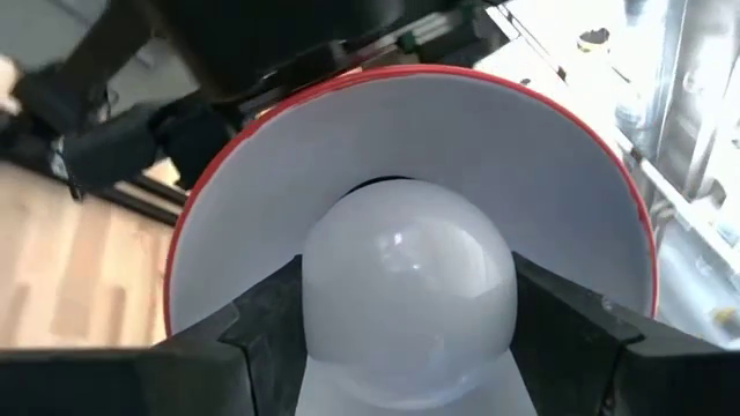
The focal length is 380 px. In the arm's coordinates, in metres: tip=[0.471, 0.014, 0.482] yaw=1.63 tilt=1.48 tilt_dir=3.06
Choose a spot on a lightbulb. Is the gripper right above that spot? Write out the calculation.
Lightbulb: at (407, 287)
Where the gripper would land: (405, 271)
Error right in the image ≈ -0.017 m
Error up in the image ≈ -0.027 m
Image right, in the arm's axes = (cos(yaw), sin(yaw)) = (cos(1.63), sin(1.63)) = (-0.059, 0.998)
Image up, in the arm's axes = (-sin(yaw), cos(yaw)) = (-0.998, -0.059)
Move = error right × image right + error up × image up = -0.017 × (-0.059, 0.998) + (-0.027) × (-0.998, -0.059) = (0.028, -0.015) m
New position = tip + move = (0.471, 0.014) + (0.028, -0.015) = (0.499, -0.001) m
Length of the move = √(0.028² + (-0.015)²) = 0.032 m
Lined up (within 0.02 m)? 0.032 ≥ 0.02, so no
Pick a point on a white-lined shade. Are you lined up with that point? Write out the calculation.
White-lined shade: at (404, 150)
Where the gripper would land: (405, 271)
Error right in the image ≈ -0.029 m
Error up in the image ≈ 0.007 m
Image right, in the arm's axes = (cos(yaw), sin(yaw)) = (cos(1.63), sin(1.63)) = (-0.059, 0.998)
Image up, in the arm's axes = (-sin(yaw), cos(yaw)) = (-0.998, -0.059)
Move = error right × image right + error up × image up = -0.029 × (-0.059, 0.998) + 0.007 × (-0.998, -0.059) = (-0.005, -0.029) m
New position = tip + move = (0.471, 0.014) + (-0.005, -0.029) = (0.466, -0.015) m
Length of the move = √((-0.005)² + (-0.029)²) = 0.029 m
Lined up (within 0.02 m)? 0.029 ≥ 0.02, so no
